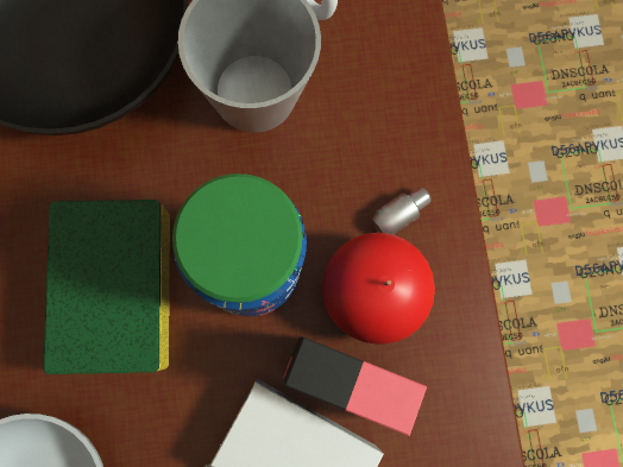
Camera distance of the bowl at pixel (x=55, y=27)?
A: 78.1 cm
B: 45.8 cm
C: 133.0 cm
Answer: B
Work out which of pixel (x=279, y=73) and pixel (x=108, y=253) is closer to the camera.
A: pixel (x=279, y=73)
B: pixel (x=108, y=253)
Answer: B
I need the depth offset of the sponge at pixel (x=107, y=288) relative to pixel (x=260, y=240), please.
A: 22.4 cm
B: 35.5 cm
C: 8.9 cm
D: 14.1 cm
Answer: C
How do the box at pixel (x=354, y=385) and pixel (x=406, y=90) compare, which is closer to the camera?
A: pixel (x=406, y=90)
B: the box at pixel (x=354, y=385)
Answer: B
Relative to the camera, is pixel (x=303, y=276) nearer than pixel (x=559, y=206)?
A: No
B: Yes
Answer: B
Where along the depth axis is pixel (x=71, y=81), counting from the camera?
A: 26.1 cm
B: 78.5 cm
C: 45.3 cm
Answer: C
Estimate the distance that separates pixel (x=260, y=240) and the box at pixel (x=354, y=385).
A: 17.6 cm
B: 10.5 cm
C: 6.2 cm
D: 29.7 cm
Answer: B
